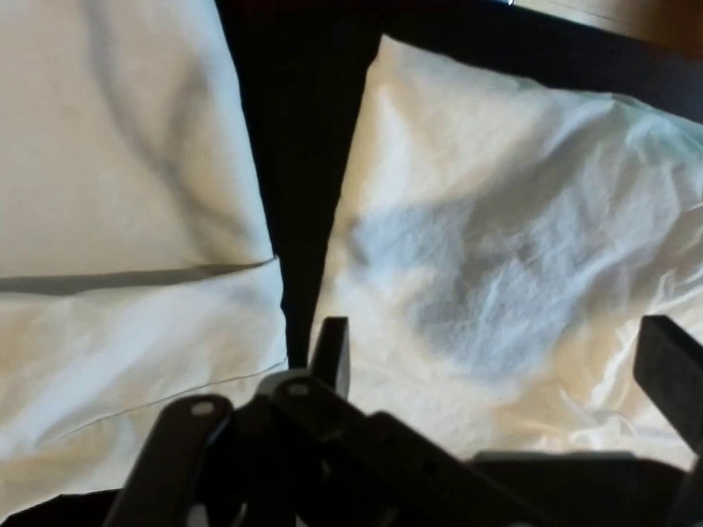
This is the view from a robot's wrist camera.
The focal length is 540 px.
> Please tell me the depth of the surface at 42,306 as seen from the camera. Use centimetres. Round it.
20
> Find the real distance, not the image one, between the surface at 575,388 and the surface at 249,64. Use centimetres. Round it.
23
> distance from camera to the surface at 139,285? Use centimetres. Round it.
21
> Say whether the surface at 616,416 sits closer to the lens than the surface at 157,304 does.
no
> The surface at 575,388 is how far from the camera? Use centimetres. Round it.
28
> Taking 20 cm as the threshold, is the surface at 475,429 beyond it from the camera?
yes
